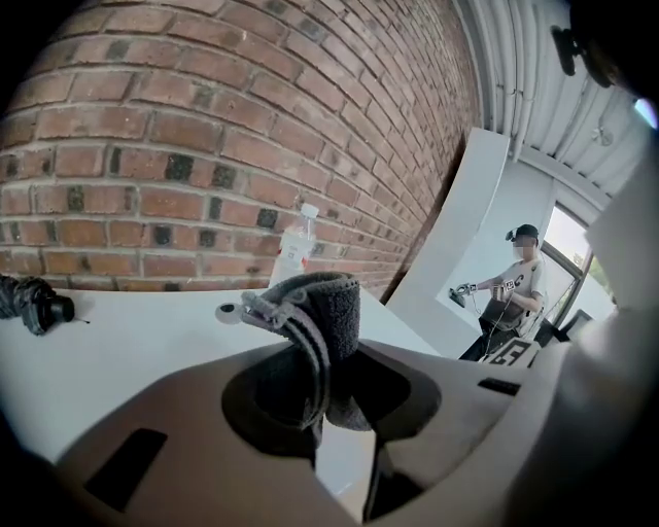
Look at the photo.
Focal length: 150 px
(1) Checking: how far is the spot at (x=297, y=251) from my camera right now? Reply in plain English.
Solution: From the viewpoint of this photo, the spot at (x=297, y=251) is 289 millimeters away.
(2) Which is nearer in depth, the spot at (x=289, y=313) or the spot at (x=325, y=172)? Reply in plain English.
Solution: In this photo, of the spot at (x=289, y=313) and the spot at (x=325, y=172), the one closer to the camera is the spot at (x=289, y=313).
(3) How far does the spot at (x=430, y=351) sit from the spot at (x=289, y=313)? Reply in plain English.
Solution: In the real scene, the spot at (x=289, y=313) and the spot at (x=430, y=351) are separated by 517 millimeters, point to point.
